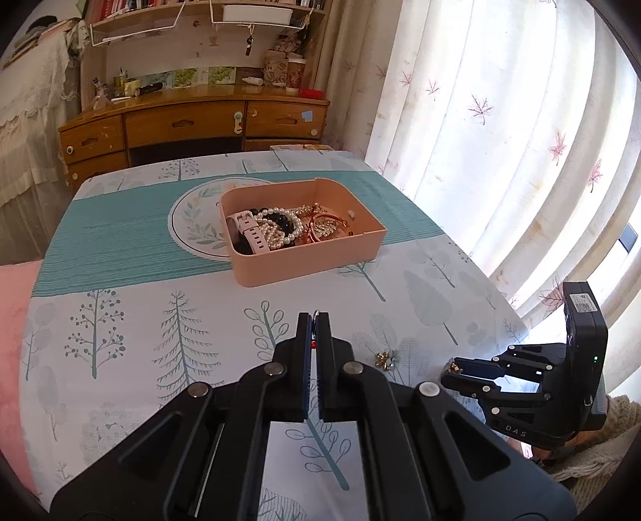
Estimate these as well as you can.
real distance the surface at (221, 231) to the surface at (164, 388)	8.7 in
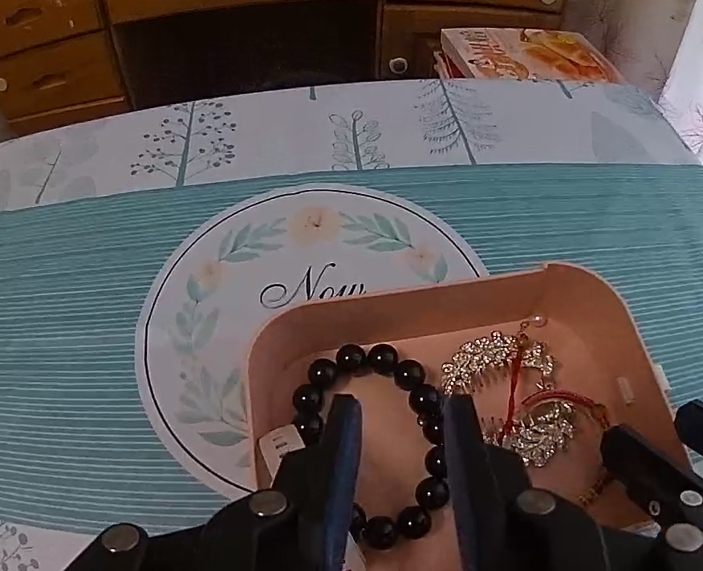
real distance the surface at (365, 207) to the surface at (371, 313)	4.3 in
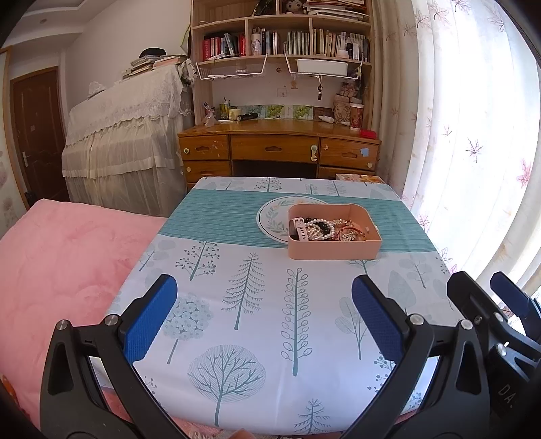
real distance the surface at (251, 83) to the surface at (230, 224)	58.7 in
